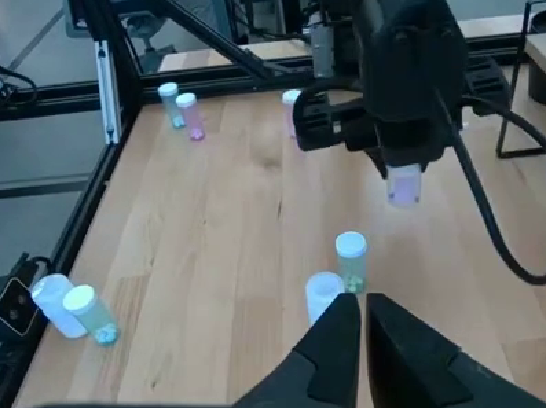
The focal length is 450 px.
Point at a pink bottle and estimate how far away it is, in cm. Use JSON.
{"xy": [186, 100], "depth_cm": 63.6}
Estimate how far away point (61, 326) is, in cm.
41.0
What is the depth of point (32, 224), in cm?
181.7
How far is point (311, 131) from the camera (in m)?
0.38
